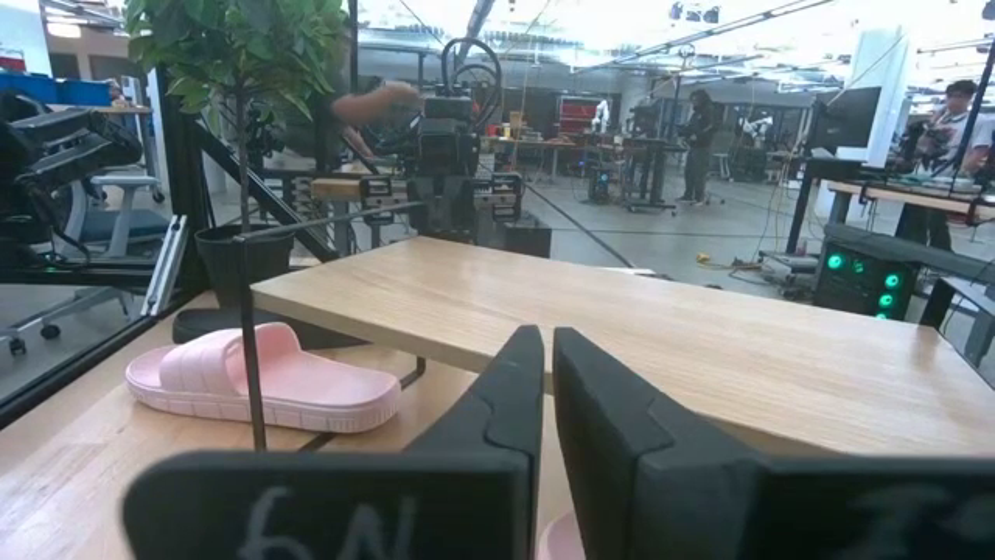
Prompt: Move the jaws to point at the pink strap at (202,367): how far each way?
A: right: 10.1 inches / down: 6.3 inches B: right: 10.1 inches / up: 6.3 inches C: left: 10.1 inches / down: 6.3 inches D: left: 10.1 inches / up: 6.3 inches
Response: C

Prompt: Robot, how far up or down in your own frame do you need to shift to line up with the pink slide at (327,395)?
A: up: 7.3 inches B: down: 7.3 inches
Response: B

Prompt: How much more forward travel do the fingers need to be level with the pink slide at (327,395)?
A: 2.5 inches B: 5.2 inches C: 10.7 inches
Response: C

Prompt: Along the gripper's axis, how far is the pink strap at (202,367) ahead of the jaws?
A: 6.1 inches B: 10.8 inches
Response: B

